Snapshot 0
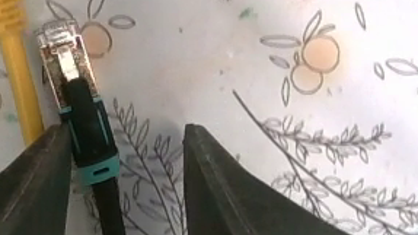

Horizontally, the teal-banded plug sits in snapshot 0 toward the left.
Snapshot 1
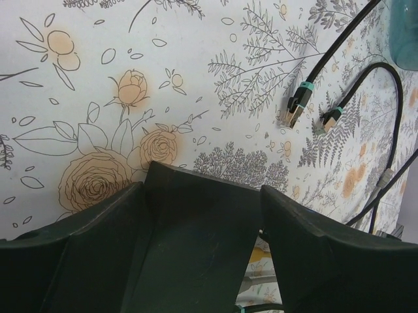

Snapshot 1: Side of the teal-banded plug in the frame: right.
